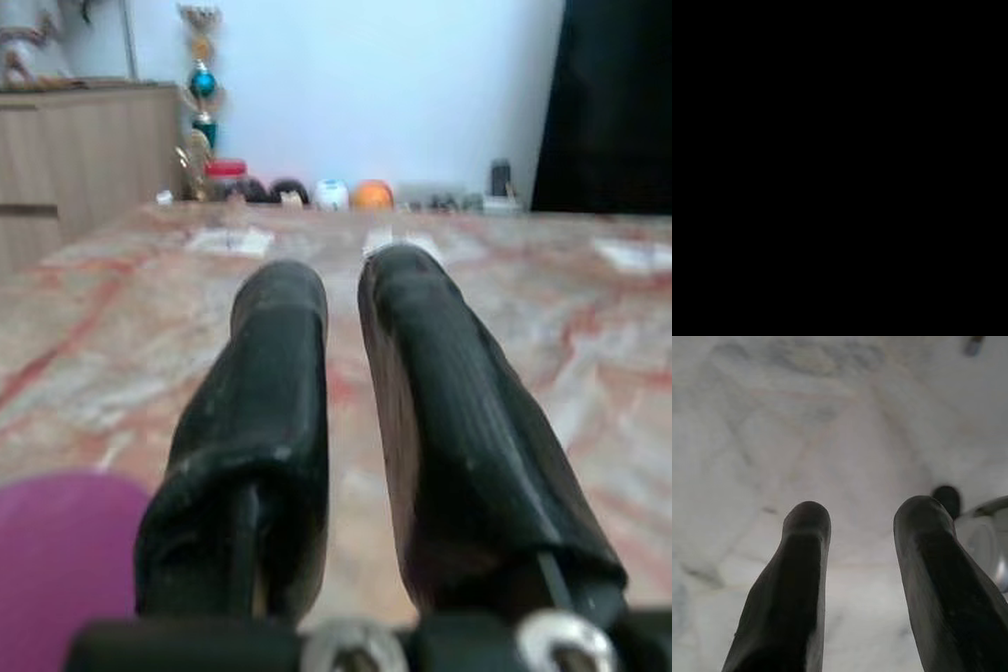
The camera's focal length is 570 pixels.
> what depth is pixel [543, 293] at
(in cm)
59.0 cm
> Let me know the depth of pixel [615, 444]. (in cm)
35.0 cm
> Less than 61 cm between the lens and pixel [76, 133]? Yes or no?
no
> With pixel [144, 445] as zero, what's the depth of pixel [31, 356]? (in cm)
9.7 cm
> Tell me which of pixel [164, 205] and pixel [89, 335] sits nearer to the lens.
pixel [89, 335]
